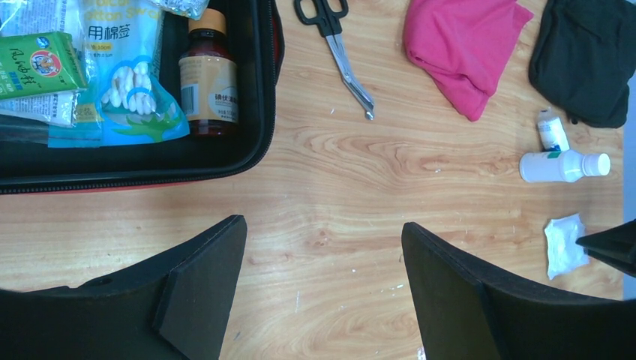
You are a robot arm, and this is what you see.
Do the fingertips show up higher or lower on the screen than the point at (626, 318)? In the picture, the fingertips appear higher than the point at (626, 318).
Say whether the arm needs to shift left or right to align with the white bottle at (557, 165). Right, that's it.
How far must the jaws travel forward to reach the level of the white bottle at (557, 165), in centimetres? 22.9 centimetres or so.
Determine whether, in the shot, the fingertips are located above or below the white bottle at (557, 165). In the shot, the fingertips are below the white bottle at (557, 165).
